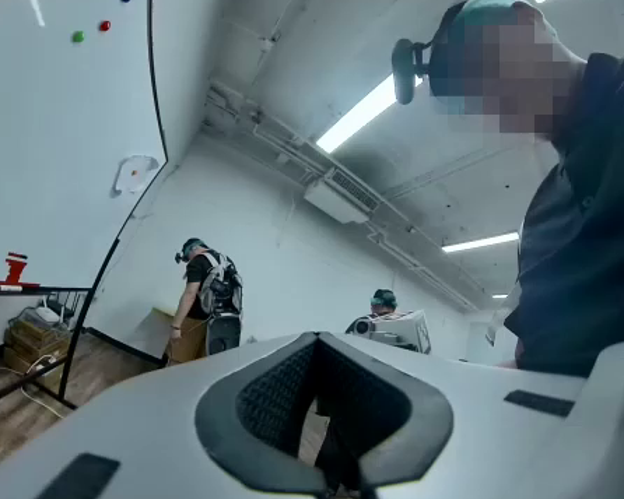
1. I'd like the distance from the camera to pixel (384, 271). Report lengths in metres. A rough figure will do.
Close to 3.7m.
2. Please tell me the depth of pixel (246, 252) as seen from the camera. Report lengths in metres. A rough figure will do.
Close to 2.7m.
3. Does pixel (217, 162) appear closer to the camera than pixel (136, 231) in this picture? (yes/no)
no
4. Quick one: pixel (161, 197) or pixel (269, 193), which is farther out from the camera?
It would be pixel (269, 193).
